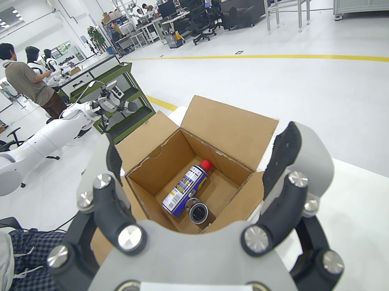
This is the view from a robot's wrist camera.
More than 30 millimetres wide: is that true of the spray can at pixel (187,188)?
Yep.
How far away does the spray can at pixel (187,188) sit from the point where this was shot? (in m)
0.50 metres.
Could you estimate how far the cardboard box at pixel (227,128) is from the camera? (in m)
0.43 metres.
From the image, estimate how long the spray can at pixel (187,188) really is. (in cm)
19 centimetres.
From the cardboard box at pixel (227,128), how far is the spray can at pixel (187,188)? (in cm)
22 centimetres.
